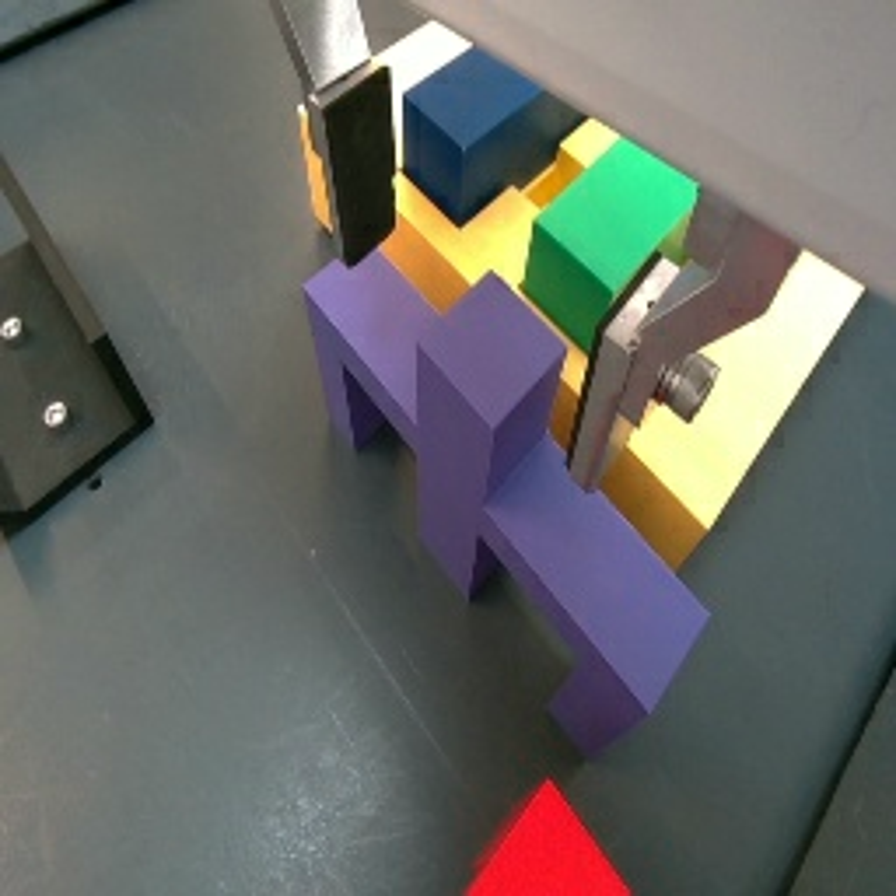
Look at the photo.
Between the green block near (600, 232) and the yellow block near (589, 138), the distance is 0.082 m.
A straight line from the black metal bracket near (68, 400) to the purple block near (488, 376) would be 0.213 m long.
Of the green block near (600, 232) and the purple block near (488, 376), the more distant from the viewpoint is the green block.
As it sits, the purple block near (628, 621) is 0.067 m tall.
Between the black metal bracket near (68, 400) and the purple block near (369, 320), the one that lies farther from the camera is the black metal bracket.
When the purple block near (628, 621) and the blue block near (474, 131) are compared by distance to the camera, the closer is the purple block.
